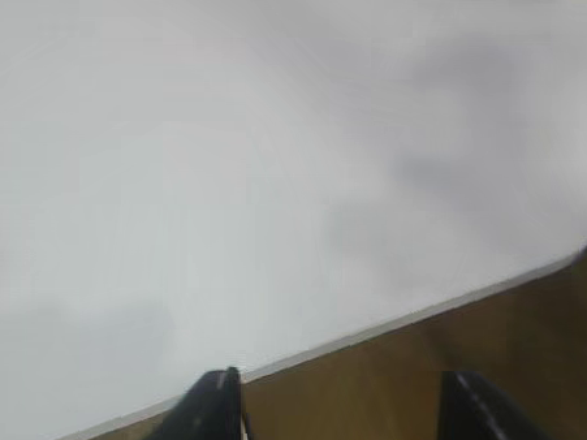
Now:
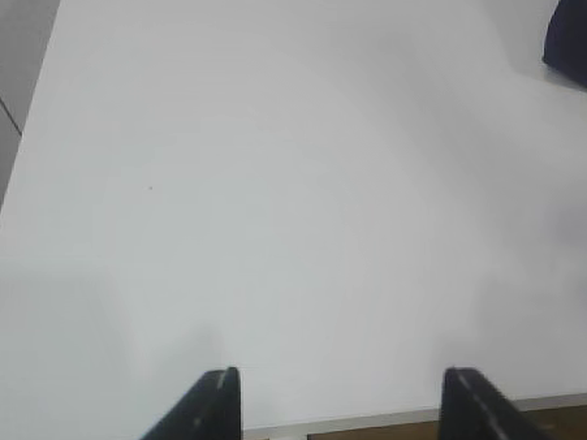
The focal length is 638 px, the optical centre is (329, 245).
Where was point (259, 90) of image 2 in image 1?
[82, 17]
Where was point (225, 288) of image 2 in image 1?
[90, 262]
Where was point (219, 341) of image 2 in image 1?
[95, 324]
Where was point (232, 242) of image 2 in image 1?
[87, 207]
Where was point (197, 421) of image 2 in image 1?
on the gripper
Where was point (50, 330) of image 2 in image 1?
out of view
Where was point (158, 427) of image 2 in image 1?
on the gripper
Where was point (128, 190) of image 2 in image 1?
out of view
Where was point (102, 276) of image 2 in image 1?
out of view
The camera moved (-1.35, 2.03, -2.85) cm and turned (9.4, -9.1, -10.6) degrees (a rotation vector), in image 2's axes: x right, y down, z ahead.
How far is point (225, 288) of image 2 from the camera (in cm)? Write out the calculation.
Match in image 1: (90, 262)
Lens distortion: small
Corrected for the turn = (90, 262) rotated by (-9.4, 9.1, 10.6) degrees = (189, 331)
Disparity in y = 331 - 288 = 43 px
Pixels from centre = 331 - 245 = 86 px
Depth = (focal length * move down - pixels from centre * move ahead) / disparity = (638 * 2.03 - 86 * (-2.85)) / 43 = (1295.14 - (-245.1)) / 43 = 1540.24 / 43 = 35.8 cm
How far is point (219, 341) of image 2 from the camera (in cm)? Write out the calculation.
Match in image 1: (95, 324)
Lens distortion: small
Corrected for the turn = (95, 324) rotated by (-9.4, 9.1, 10.6) degrees = (180, 392)
Disparity in y = 392 - 341 = 51 px
Pixels from centre = 392 - 245 = 147 px
Depth = (focal length * move down - pixels from centre * move ahead) / disparity = (638 * 2.03 - 147 * (-2.85)) / 51 = (1295.14 - (-418.95)) / 51 = 1714.09 / 51 = 33.6 cm
